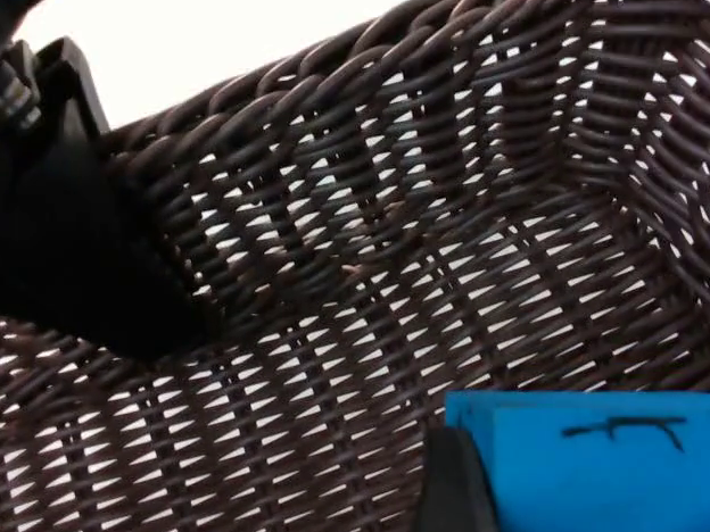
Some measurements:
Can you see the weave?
Yes.
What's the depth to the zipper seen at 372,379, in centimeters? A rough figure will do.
Not visible.
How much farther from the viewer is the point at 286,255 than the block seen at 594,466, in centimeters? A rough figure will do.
Approx. 11 centimeters.
